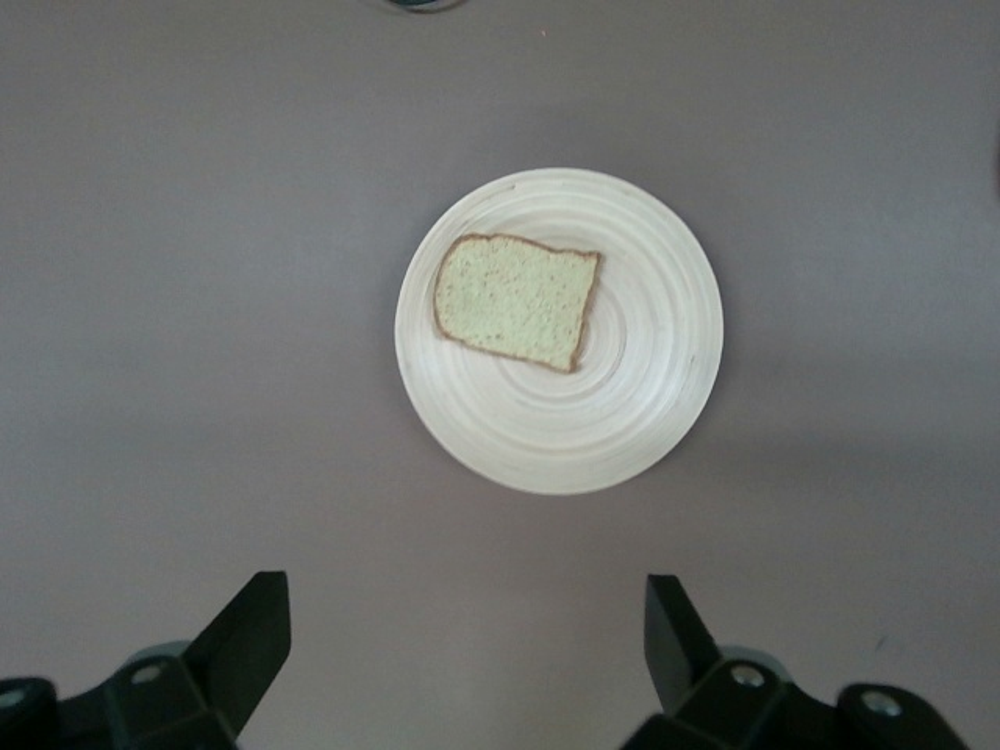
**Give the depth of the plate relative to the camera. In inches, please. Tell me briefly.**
Around 23.7 in.

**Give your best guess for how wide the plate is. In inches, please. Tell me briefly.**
Somewhere near 12.1 in.

